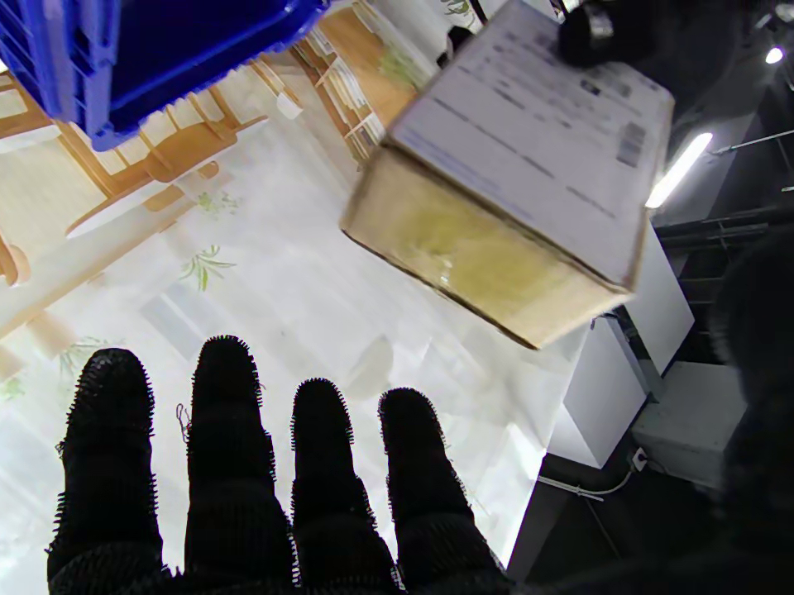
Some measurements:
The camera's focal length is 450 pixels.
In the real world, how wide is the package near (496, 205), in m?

0.08

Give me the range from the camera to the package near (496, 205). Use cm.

12

